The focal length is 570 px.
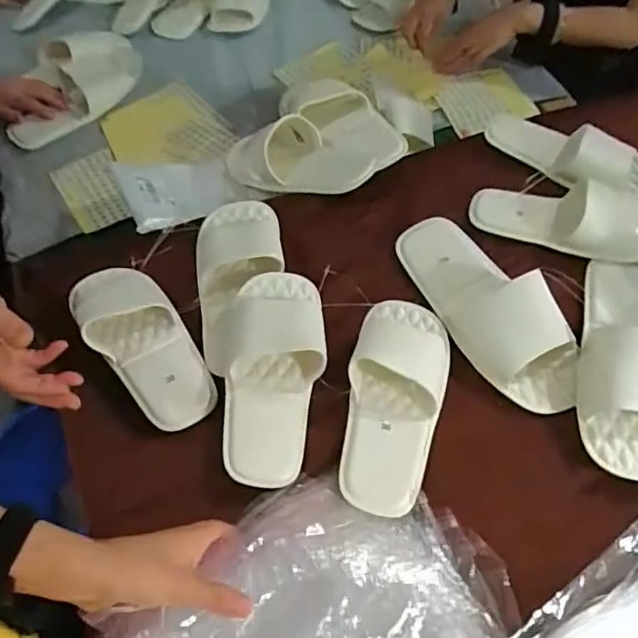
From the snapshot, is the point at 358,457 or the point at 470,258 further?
the point at 470,258

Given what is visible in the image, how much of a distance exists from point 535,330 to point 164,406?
1.285 ft

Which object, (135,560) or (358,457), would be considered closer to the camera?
(135,560)

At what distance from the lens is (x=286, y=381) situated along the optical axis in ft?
1.955

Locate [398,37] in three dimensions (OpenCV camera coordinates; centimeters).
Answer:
(14.8, -52.0, 104.6)

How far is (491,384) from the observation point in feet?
1.997

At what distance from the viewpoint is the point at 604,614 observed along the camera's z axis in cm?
47.3

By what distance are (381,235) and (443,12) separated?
2.020ft

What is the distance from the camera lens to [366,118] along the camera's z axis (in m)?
0.879

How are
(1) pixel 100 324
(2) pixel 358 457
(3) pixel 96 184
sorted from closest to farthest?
1. (2) pixel 358 457
2. (1) pixel 100 324
3. (3) pixel 96 184

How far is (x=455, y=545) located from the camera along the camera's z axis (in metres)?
0.515

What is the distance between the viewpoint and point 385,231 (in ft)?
2.368

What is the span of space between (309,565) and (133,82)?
2.754ft

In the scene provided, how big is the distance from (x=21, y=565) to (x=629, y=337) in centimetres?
55.2

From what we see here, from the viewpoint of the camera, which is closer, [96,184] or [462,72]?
[96,184]

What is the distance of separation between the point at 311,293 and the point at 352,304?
0.051 meters

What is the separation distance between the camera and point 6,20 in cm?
113.4

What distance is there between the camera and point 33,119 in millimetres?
936

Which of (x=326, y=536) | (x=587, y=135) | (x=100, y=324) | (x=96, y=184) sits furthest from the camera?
(x=96, y=184)

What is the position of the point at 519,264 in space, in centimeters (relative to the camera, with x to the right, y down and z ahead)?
(24.6, -6.7, 69.5)

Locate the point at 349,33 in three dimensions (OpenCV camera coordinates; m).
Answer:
(0.059, -0.544, 1.077)

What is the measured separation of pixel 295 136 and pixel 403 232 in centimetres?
26.8

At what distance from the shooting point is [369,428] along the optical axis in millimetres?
574
